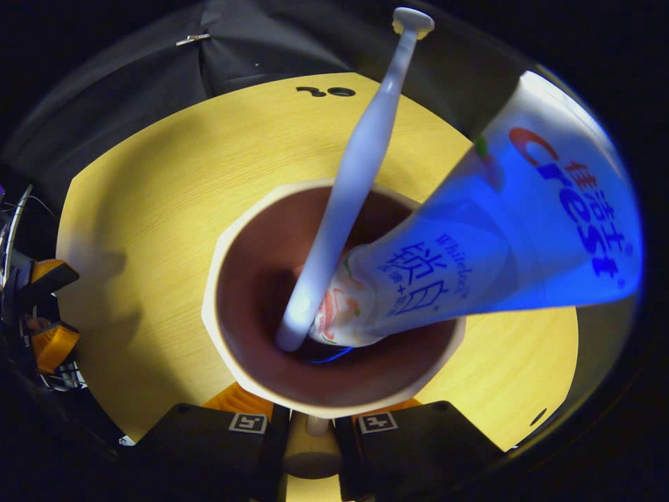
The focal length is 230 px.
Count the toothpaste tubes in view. One toothpaste tube.
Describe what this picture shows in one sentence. A toothbrush and a tube of Crest toothpaste stand in a cup held by a gripper above a light wooden table.
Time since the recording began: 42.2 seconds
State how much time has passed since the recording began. 42.2 seconds
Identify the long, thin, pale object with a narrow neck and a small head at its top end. It is a toothbrush.
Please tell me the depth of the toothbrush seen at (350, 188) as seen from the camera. 70 mm
